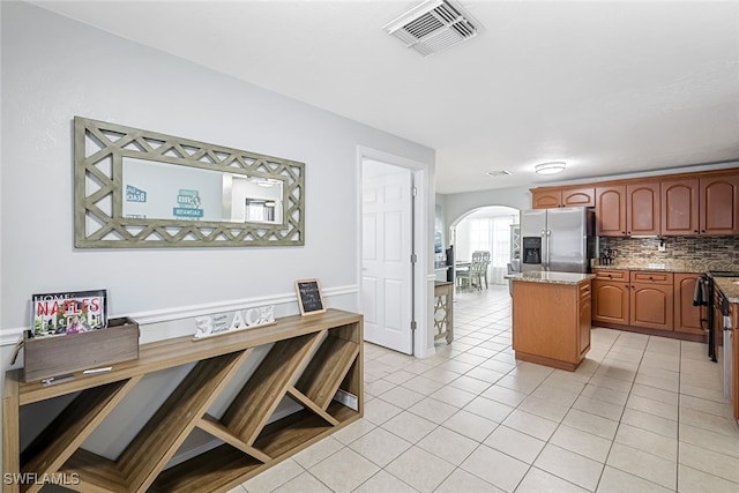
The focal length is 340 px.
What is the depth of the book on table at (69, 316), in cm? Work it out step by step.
Edge pixels: (30, 316), (107, 310)
True size: about 35.8 cm
Size in the image = sqrt((107 - 30)^2 + (316 - 310)^2) = 77 px
Distance from the camera = focal length * true size / size in the image = 340 * 35.8 / 77 = 158.1 cm
